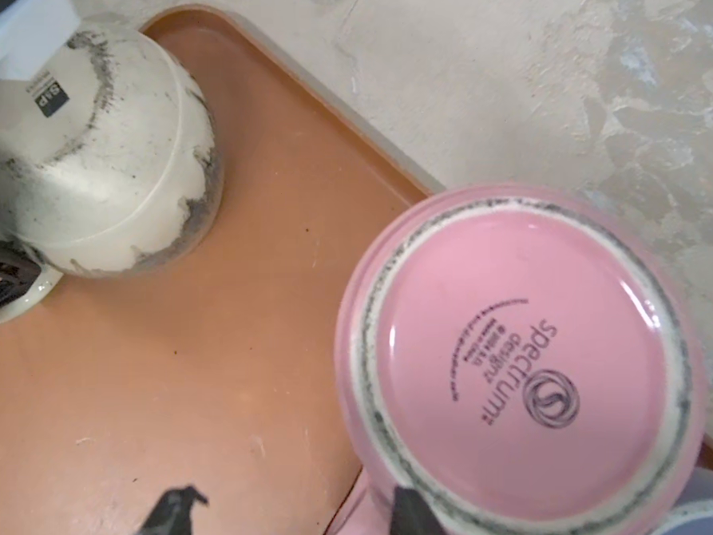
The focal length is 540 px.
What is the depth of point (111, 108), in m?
0.196
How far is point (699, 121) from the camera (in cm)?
25.4
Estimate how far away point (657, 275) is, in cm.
12.8
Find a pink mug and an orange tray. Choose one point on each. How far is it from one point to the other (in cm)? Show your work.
Pink mug: pixel (525, 386), depth ≈ 12.8 cm
Orange tray: pixel (158, 379), depth ≈ 25.3 cm
Offset in the image plane ≈ 12.2 cm
Depth offset = 25.3 - 12.8 = 12.5 cm
Straight-line distance = sqrt(offset in the image plane^2 + depth offset^2) = sqrt(12.2^2 + 12.5^2) = 17.5 cm
